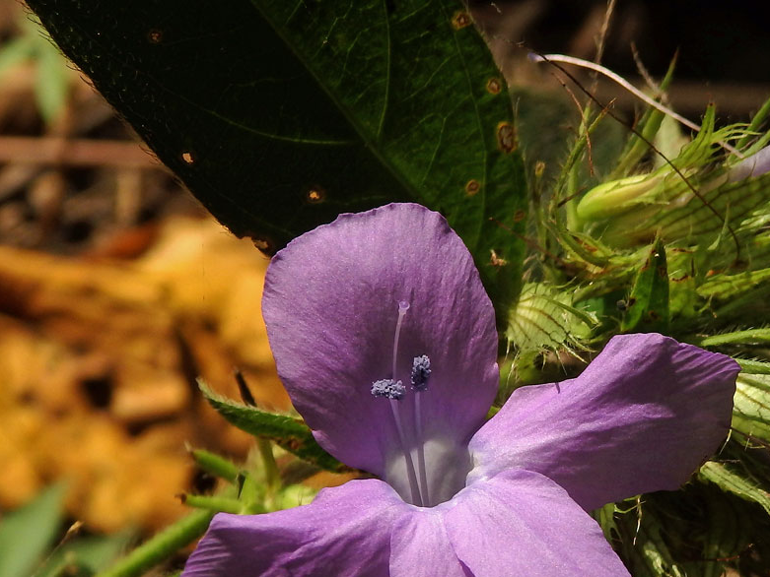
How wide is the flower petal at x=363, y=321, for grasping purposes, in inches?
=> 0.6
